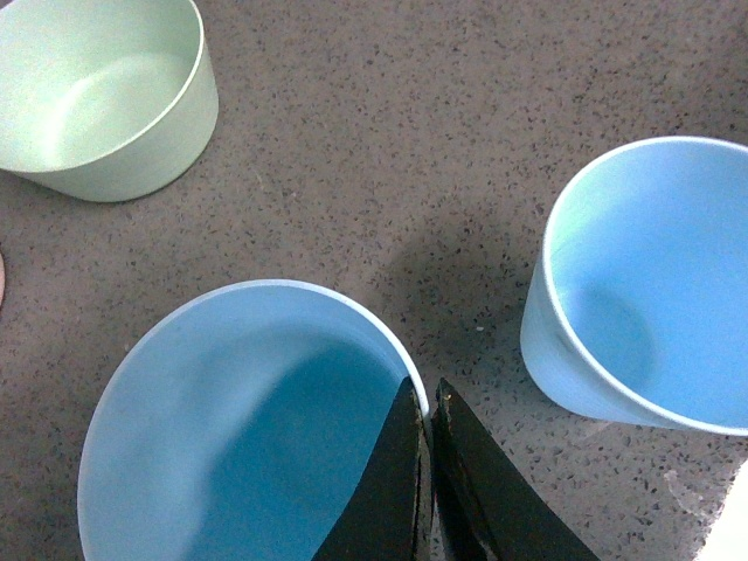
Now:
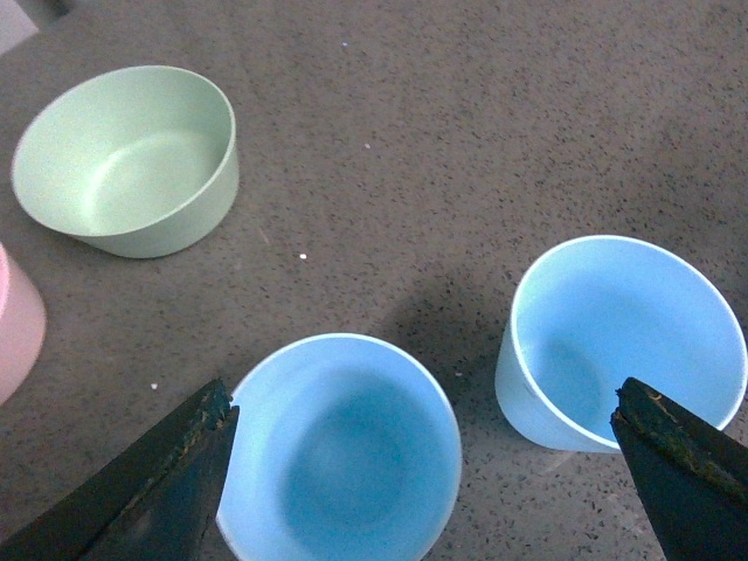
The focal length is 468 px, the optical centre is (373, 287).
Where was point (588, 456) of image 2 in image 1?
[637, 425]
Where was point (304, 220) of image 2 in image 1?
[295, 152]
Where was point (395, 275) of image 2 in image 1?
[403, 212]
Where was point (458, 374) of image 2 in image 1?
[479, 328]
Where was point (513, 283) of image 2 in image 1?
[546, 218]
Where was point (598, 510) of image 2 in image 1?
[653, 489]
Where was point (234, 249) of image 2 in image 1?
[215, 189]
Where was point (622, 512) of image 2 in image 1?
[682, 492]
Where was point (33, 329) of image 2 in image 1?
out of view
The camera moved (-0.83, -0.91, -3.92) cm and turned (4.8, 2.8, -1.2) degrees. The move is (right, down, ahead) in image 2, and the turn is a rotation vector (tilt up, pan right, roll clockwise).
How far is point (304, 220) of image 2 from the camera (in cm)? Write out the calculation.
Match in image 1: (295, 152)
Lens distortion: small
Without the rotation = (295, 152) rotated by (-4.8, -2.8, 1.2) degrees = (276, 191)
Shift in y = 191 − 220 = -29 px
Pixels from centre = 191 − 287 = -96 px
Depth = (focal length × move down − pixels from centre × move ahead) ÷ shift = (468 × (-0.91) − (-96) × (-3.92)) ÷ (-29) = (-425.88 − 376.32) ÷ (-29) = -802.2 ÷ (-29) = 27.7 cm
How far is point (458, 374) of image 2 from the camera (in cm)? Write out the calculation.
Match in image 1: (479, 328)
Lens distortion: small
Without the rotation = (479, 328) rotated by (-4.8, -2.8, 1.2) degrees = (455, 369)
Shift in y = 369 − 374 = -5 px, too small to triangulate
Estimated depth ≈ 23.1 cm
